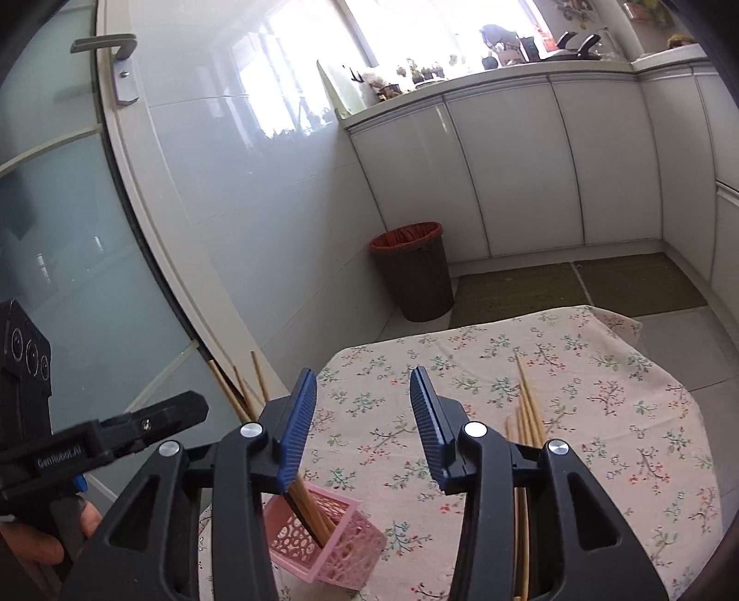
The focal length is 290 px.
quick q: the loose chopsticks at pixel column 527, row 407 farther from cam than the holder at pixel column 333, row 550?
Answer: yep
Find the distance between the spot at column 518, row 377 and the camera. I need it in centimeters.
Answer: 32.7 centimeters
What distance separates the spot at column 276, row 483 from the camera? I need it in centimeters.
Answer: 6.3 centimeters
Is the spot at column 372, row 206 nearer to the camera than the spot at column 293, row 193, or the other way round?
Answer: the spot at column 293, row 193
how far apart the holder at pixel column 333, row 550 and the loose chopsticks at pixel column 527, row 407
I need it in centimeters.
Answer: 26.0 centimeters
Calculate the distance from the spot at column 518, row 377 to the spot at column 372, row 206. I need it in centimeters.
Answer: 92.3 centimeters
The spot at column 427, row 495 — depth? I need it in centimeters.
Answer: 24.8 centimeters
